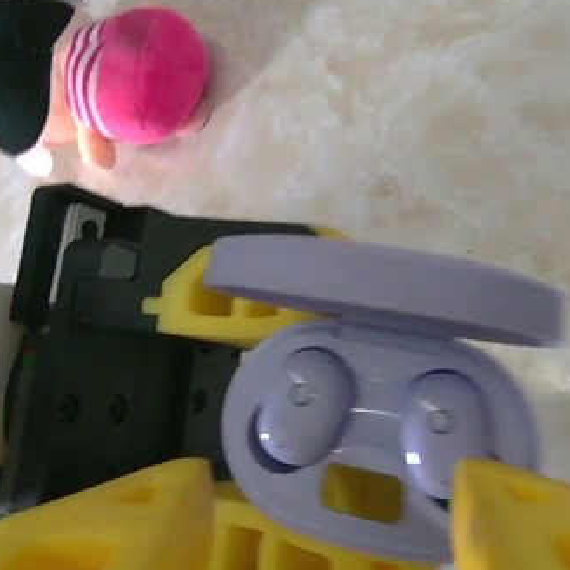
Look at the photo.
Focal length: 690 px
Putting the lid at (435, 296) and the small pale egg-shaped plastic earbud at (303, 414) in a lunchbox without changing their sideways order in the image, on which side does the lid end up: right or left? right
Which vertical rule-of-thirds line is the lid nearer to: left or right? right
